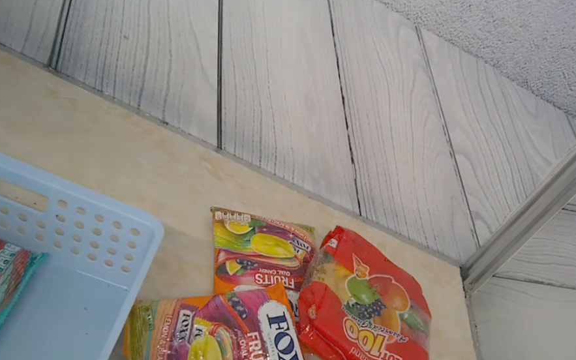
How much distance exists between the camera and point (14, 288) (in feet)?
1.150

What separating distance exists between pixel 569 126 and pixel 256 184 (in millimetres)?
410

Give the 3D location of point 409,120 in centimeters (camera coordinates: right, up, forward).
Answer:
(16.2, 6.9, 57.3)

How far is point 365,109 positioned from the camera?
0.572m

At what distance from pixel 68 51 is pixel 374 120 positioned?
0.393m

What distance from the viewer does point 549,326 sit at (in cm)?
50.5

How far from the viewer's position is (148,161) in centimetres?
53.1

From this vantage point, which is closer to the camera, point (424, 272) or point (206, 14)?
point (206, 14)

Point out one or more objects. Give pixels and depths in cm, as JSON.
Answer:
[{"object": "larger red bag", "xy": [368, 325], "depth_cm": 41.2}]

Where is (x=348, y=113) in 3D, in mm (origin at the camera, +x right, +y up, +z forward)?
(81, 76, 577)

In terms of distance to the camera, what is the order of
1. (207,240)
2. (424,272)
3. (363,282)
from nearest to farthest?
(363,282) → (207,240) → (424,272)

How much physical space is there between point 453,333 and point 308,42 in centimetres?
38.4

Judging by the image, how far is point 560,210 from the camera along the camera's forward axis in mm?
572

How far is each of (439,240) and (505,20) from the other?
0.299m

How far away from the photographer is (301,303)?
0.423 m

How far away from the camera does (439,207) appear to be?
0.628m

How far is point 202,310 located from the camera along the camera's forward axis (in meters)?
0.386

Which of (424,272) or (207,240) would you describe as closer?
(207,240)
